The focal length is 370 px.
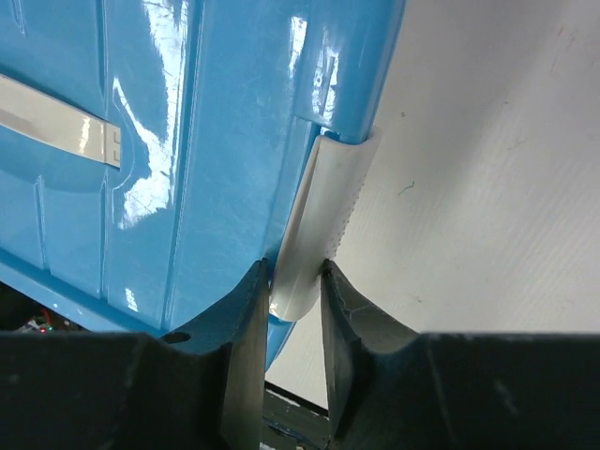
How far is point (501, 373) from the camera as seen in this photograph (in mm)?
33

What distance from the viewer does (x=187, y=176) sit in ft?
0.50

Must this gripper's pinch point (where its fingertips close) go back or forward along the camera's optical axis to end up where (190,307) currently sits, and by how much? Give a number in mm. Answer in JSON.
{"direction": "forward", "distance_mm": 36}

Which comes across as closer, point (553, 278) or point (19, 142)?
point (19, 142)

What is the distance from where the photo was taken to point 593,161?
24.9 centimetres

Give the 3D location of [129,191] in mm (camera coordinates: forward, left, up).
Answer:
(168, 78, 16)

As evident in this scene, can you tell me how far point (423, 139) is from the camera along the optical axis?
11.06 inches

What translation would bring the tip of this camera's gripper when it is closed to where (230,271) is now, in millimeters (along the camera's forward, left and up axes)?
(16, 30, -4)

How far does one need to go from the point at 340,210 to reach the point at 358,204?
0.639 ft

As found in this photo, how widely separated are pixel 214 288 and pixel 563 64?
255 mm

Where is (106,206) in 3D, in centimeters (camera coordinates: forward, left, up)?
(17.7, 9.4, 0.9)

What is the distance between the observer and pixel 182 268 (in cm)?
17.6

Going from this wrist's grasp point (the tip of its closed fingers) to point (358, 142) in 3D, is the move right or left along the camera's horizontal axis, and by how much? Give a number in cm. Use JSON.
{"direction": "right", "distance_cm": 2.1}

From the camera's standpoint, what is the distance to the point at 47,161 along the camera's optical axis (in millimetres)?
178

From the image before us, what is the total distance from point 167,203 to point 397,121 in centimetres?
19.3

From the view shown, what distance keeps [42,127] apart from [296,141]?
0.13m

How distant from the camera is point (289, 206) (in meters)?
0.14

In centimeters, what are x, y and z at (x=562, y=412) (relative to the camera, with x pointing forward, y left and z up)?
(3.1, -2.2, -1.6)

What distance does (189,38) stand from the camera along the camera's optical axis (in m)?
0.13

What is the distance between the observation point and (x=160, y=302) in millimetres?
191

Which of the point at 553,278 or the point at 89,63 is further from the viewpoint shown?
the point at 553,278

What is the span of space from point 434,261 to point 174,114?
0.26 metres

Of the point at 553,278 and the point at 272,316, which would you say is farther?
the point at 553,278

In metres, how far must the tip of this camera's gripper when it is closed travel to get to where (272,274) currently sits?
0.01

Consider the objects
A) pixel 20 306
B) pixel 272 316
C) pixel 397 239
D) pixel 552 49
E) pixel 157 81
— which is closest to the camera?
pixel 157 81

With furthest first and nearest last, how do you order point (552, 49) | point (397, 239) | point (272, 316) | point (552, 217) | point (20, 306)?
point (20, 306)
point (397, 239)
point (552, 217)
point (552, 49)
point (272, 316)

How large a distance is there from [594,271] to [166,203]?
1.023 ft
